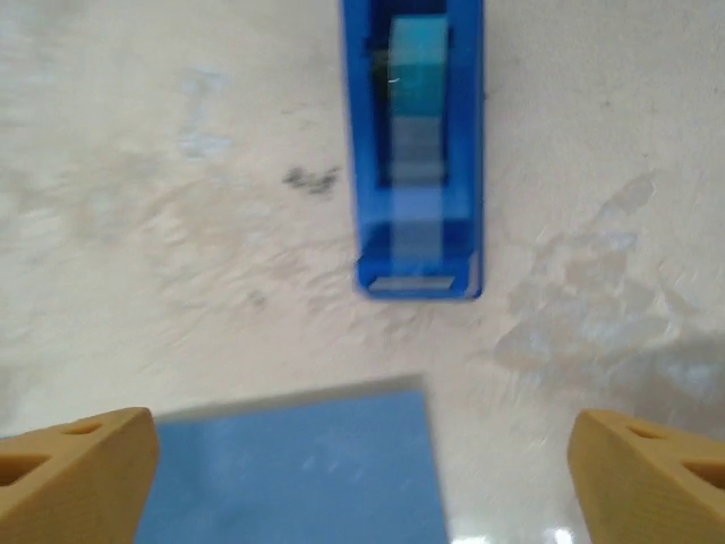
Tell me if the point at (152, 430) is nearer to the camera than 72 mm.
no
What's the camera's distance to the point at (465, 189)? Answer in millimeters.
179 mm.
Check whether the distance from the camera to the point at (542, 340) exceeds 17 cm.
yes
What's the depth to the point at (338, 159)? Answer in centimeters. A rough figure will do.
Estimated at 25 cm.
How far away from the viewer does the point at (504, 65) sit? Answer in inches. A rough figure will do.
The depth is 9 in.
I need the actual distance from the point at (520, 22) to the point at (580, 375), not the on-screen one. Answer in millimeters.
roughly 181 mm
